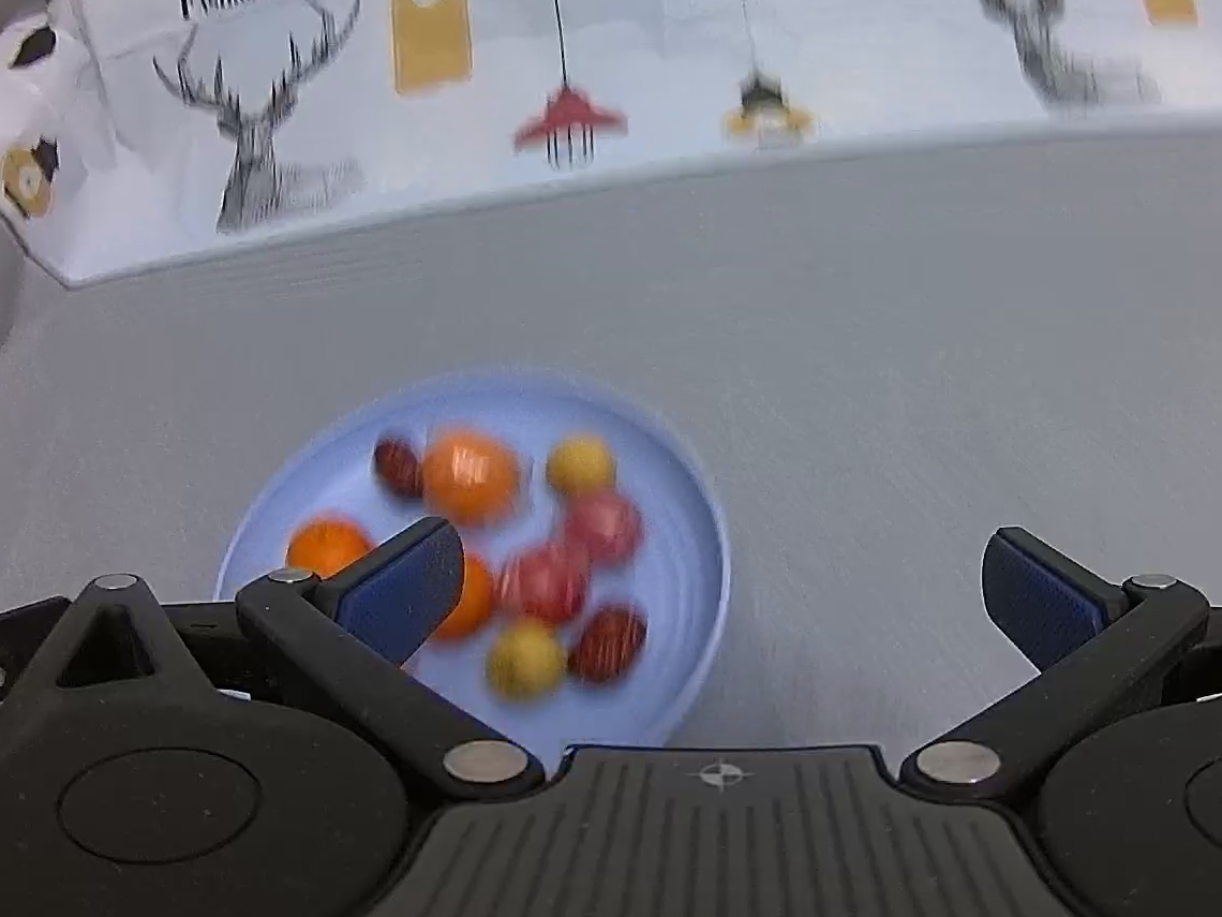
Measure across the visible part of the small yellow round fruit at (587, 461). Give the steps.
Actual size: about 2.8 cm
Edge pixels: (546, 471), (614, 455)
Size in the image = sqrt((614 - 546)^2 + (471 - 455)^2) = 70 px
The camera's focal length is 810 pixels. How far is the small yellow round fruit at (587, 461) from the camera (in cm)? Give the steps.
Depth = focal length * actual size / size in the image = 810 * 2.8 / 70 = 32.4 cm
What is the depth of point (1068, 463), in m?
0.311
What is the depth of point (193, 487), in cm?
32.8
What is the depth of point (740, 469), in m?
0.326
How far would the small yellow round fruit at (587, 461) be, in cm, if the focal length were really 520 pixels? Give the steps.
Depth = focal length * actual size / size in the image = 520 * 2.8 / 70 = 20.8 cm
